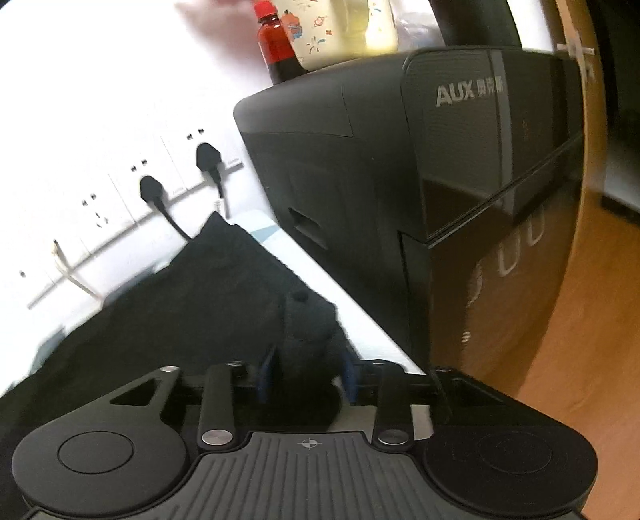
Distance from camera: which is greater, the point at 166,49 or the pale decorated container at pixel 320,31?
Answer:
Farther: the point at 166,49
